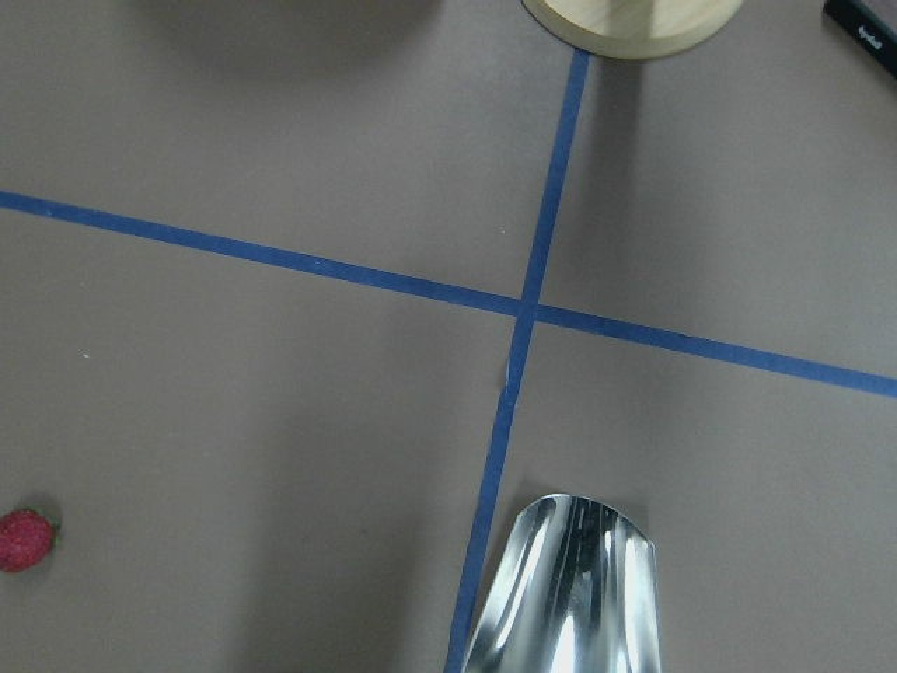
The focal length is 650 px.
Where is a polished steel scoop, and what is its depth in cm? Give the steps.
Location: (571, 603)
Opposite edges: (494, 583), (655, 583)
Apparent size = 655 - 494 = 161 px
Real size ≈ 8.2 cm
Depth = focal length × real size / apparent size = 650 × 8.2 / 161 = 33.1 cm
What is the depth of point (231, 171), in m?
0.380
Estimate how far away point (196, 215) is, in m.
0.377
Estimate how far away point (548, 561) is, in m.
0.331
